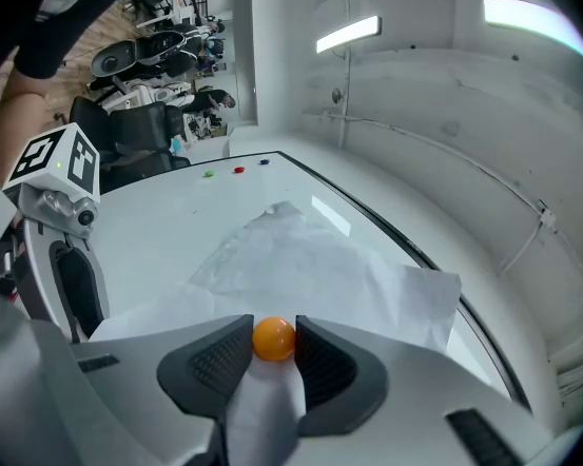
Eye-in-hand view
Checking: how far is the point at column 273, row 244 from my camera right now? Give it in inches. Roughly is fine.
Its depth is about 7 inches.

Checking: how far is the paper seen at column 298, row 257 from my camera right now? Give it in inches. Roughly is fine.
Its depth is about 6 inches.

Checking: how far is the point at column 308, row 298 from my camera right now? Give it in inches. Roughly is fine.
Its depth is about 5 inches.

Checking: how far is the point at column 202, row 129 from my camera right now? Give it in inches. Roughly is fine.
Its depth is about 105 inches.

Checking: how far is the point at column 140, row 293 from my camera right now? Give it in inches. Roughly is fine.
Its depth is about 4 inches.

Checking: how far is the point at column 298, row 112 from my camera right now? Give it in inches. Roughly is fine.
Its depth is about 116 inches.

